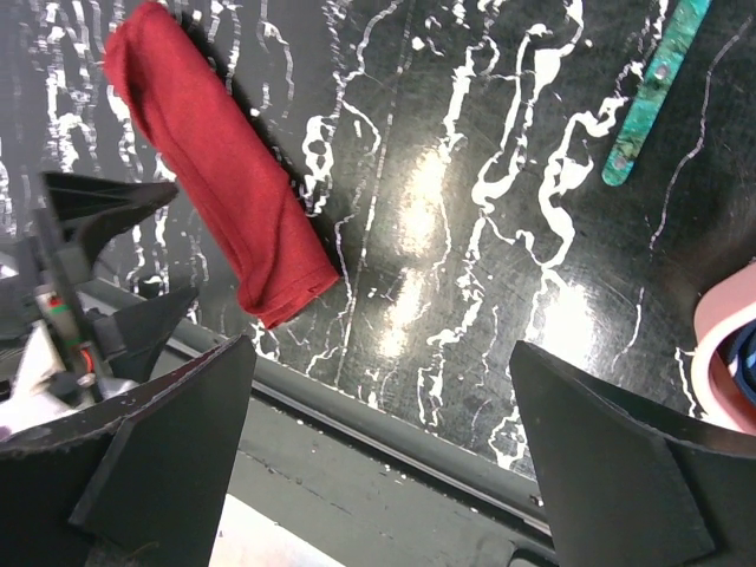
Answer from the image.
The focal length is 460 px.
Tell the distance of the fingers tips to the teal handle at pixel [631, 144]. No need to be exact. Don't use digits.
Nineteen centimetres.
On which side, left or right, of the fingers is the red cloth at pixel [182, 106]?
Left.
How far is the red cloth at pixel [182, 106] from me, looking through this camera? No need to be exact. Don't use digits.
Thirty-six centimetres.
